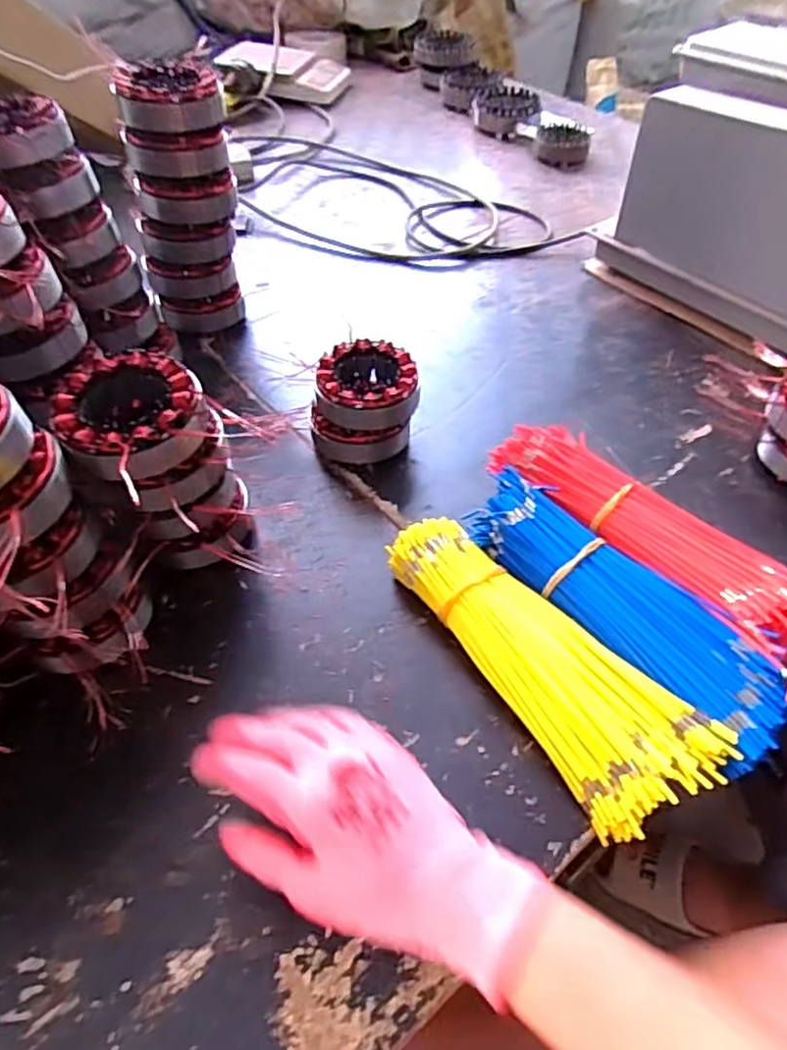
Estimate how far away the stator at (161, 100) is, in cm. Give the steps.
Edge pixels: (115, 100), (223, 93)
Physical span ≈ 9.3 cm
Apparent span = sqrt((223 - 115)^2 + (100 - 93)^2) = 108 px
Focal length ≈ 660 px
Distance from the camera = focal length * physical span / apparent span = 660 * 9.3 / 108 = 56.8 cm
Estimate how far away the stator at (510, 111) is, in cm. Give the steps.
Edge pixels: (471, 109), (541, 109)
Physical span ≈ 12.3 cm
Apparent span = 541 - 471 = 70 px
Distance from the camera = focal length * physical span / apparent span = 660 * 12.3 / 70 = 116.0 cm
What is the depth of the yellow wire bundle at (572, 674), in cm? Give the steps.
Edge pixels: (444, 517), (671, 804)
Physical span ≈ 24.2 cm
Apparent span = sqrt((671 - 444)^2 + (804 - 517)^2) = 366 px
Distance from the camera = focal length * physical span / apparent span = 660 * 24.2 / 366 = 43.6 cm
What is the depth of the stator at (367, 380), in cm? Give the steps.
Edge pixels: (314, 385), (419, 385)
Physical span ≈ 8.9 cm
Apparent span = 419 - 314 = 105 px
Distance from the camera = focal length * physical span / apparent span = 660 * 8.9 / 105 = 55.9 cm
